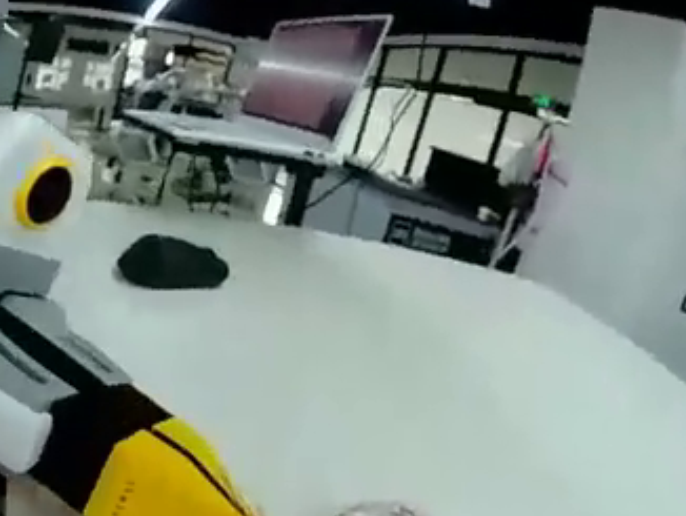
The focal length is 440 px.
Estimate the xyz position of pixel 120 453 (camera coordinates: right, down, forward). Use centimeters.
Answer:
(-5.7, 5.1, 9.8)

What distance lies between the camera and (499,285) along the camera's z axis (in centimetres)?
91.9

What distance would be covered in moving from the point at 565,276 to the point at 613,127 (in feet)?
3.41

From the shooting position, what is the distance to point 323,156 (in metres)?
0.65

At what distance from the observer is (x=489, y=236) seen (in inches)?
110.72

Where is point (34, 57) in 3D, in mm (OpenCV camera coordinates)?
(-2102, -1587, 2441)

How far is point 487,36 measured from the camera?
394.2cm

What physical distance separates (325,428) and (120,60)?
5434mm

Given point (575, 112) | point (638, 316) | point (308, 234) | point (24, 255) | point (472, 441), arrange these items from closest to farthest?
point (24, 255), point (472, 441), point (308, 234), point (638, 316), point (575, 112)

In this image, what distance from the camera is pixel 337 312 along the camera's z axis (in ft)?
1.43

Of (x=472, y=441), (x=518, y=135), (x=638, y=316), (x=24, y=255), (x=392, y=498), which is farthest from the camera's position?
(x=518, y=135)

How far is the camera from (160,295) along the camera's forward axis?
34.2 centimetres

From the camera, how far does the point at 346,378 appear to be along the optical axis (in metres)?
0.32

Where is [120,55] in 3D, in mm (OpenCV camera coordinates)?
(-2425, -2488, 4380)

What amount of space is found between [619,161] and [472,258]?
47.59 inches

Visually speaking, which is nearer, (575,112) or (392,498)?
(392,498)

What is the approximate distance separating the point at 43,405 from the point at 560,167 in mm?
3084

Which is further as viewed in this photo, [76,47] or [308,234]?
[76,47]

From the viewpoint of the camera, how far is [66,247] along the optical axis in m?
0.37

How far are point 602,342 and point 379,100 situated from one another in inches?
188.05

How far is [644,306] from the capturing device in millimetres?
2283

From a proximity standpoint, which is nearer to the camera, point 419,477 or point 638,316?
point 419,477

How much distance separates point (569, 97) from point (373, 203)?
2.32 metres
